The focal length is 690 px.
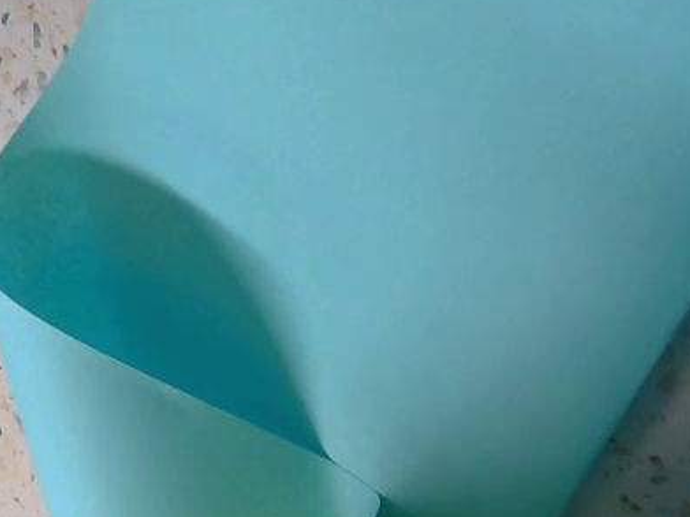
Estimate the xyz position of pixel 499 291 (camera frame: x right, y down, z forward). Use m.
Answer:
(0.018, 0.004, 0.082)

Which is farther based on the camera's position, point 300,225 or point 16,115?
point 16,115

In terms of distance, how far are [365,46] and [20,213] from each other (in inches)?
2.34

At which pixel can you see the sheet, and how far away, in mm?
(467,153), 83 mm

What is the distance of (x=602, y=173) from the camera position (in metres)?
0.076

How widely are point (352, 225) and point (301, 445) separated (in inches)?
1.22

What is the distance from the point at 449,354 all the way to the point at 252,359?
0.029m

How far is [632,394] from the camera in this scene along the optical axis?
7.7 centimetres

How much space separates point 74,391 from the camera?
10.6cm

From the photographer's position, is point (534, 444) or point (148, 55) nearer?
point (534, 444)

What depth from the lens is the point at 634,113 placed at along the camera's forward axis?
7.4 centimetres

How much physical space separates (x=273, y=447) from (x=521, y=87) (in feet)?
0.187

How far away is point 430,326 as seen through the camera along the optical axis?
0.085 m

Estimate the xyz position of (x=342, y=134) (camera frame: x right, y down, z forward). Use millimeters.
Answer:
(0, -16, 90)

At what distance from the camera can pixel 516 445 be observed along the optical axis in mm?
81

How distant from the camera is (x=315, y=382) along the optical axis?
3.65 inches

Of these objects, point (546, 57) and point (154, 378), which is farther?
point (154, 378)

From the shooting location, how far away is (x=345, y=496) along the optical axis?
9.1cm
